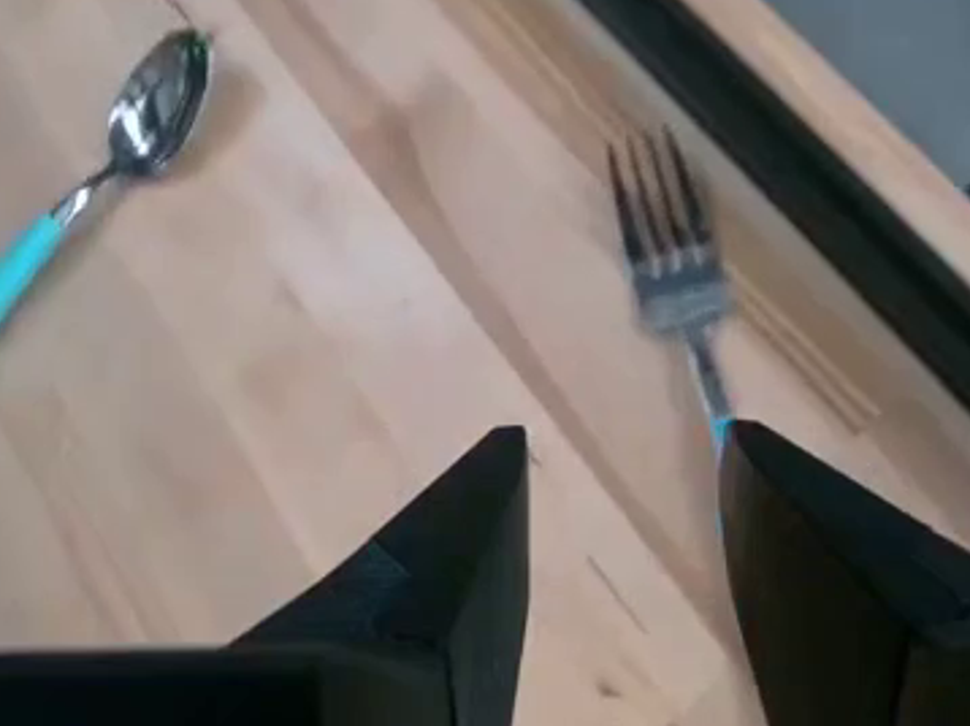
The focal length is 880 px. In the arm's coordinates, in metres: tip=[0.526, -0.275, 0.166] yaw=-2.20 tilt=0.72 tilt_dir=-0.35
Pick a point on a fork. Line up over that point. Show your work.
Fork: pixel (673, 299)
Spot straight below the gripper: (705, 539)
Gap right in the image ≈ -0.005 m
Gap up in the image ≈ 0.072 m
Image right, in the arm's axes = (cos(yaw), sin(yaw)) = (cos(-2.20), sin(-2.20)) = (-0.589, -0.808)
Image up, in the arm's axes = (-sin(yaw), cos(yaw)) = (0.808, -0.589)
Move = gap right × image right + gap up × image up = -0.005 × (-0.589, -0.808) + 0.072 × (0.808, -0.589) = (0.061, -0.038) m
New position = tip + move = (0.526, -0.275) + (0.061, -0.038) = (0.587, -0.313) m
Distance to move = √(0.061² + (-0.038)²) = 0.072 m
Lined up to begin with (within 0.02 m)? 0.072 ≥ 0.02, so no
